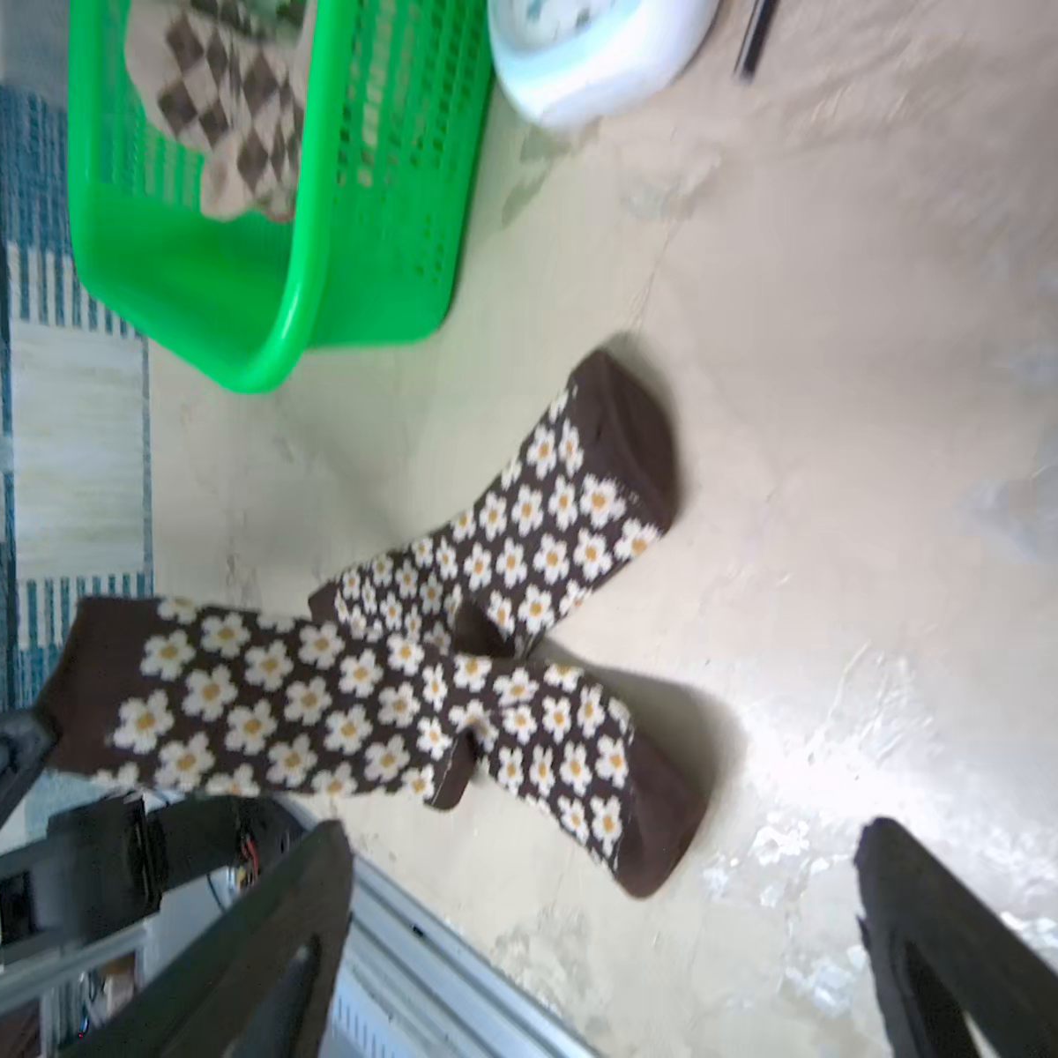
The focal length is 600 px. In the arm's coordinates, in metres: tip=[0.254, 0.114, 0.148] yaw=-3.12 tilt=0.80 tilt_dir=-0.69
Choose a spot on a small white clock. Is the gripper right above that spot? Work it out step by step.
Small white clock: pixel (587, 56)
Where the gripper would land: (854, 694)
Gap right in the image ~ -0.077 m
Gap up in the image ~ 0.213 m
Image right, in the arm's axes = (cos(yaw), sin(yaw)) = (cos(-3.12), sin(-3.12)) = (-1.000, -0.022)
Image up, in the arm's axes = (-sin(yaw), cos(yaw)) = (0.022, -1.000)
Move = gap right * image right + gap up * image up = -0.077 * (-1.000, -0.022) + 0.213 * (0.022, -1.000) = (0.082, -0.211) m
New position = tip + move = (0.254, 0.114) + (0.082, -0.211) = (0.336, -0.097) m
Length of the move = sqrt(0.082**2 + (-0.211)**2) = 0.226 m
Lined up (within 0.02 m)? 0.226 >= 0.02, so no
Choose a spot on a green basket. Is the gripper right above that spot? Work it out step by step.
Green basket: pixel (381, 82)
Where the gripper would land: (854, 694)
Gap right in the image ~ -0.158 m
Gap up in the image ~ 0.220 m
Image right, in the arm's axes = (cos(yaw), sin(yaw)) = (cos(-3.12), sin(-3.12)) = (-1.000, -0.022)
Image up, in the arm's axes = (-sin(yaw), cos(yaw)) = (0.022, -1.000)
Move = gap right * image right + gap up * image up = -0.158 * (-1.000, -0.022) + 0.220 * (0.022, -1.000) = (0.163, -0.217) m
New position = tip + move = (0.254, 0.114) + (0.163, -0.217) = (0.417, -0.103) m
Length of the move = sqrt(0.163**2 + (-0.217)**2) = 0.271 m
Lined up (within 0.02 m)? 0.271 >= 0.02, so no
